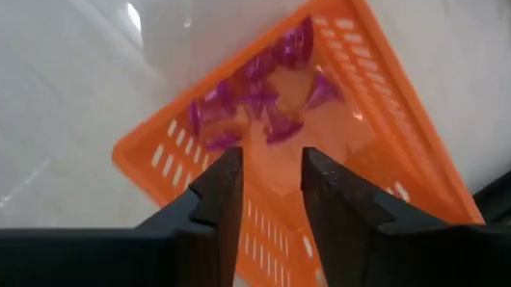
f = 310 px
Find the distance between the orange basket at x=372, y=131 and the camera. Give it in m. 0.187
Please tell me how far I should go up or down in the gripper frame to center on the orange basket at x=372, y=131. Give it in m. down by 0.021
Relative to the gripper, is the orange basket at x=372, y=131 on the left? No
